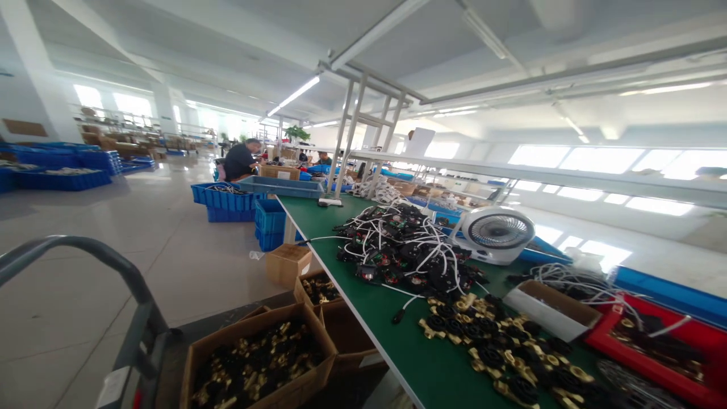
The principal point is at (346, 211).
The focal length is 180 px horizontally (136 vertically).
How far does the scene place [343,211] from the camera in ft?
4.781

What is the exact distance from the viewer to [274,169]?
5.147 ft

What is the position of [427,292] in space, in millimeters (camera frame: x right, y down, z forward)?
(213, 281, 470)

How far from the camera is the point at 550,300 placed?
0.492 meters

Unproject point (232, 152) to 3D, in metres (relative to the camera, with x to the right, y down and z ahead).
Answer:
(-1.428, -0.988, 2.248)

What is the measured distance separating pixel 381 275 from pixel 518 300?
346mm

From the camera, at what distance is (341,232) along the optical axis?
2.323ft

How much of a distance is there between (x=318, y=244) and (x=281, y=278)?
0.695 metres

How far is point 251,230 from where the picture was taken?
6.478 ft

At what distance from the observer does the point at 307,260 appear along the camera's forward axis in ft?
3.825

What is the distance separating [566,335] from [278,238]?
1.630m

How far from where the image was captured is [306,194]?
1.277 metres

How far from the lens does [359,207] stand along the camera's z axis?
4.871 ft

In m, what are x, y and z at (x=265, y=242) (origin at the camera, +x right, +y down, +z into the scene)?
(-0.721, 0.364, 1.599)

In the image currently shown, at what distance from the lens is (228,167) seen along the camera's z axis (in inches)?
92.47
